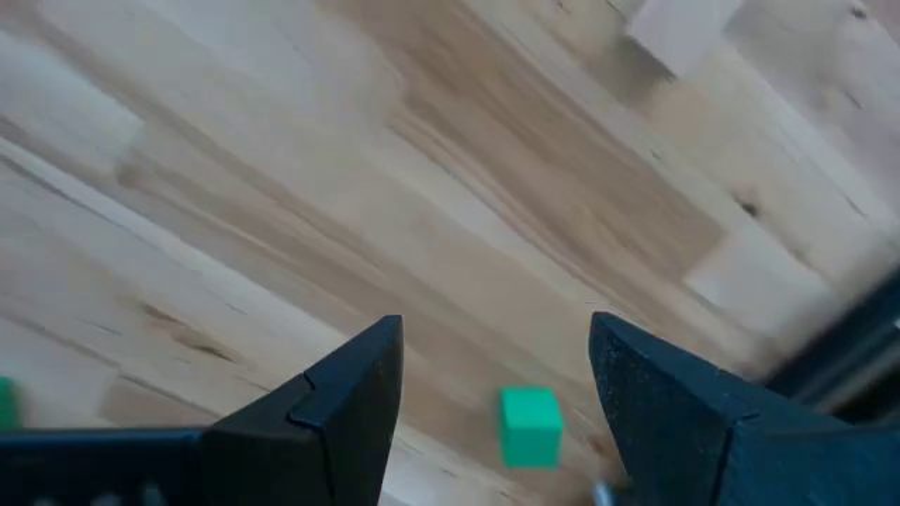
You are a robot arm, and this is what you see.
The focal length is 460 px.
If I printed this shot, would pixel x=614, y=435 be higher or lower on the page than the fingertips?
Lower.
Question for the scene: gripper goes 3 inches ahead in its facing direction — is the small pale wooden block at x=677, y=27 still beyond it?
Yes.
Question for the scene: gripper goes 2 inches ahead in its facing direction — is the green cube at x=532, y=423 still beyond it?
Yes.
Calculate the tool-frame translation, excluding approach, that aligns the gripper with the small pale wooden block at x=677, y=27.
Right by 8.5 centimeters and up by 7.9 centimeters.
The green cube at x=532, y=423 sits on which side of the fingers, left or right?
Right.
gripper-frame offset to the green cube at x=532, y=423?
Right by 2.9 centimeters, down by 11.5 centimeters and forward by 10.1 centimeters.
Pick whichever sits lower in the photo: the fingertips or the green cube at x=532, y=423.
The green cube at x=532, y=423.
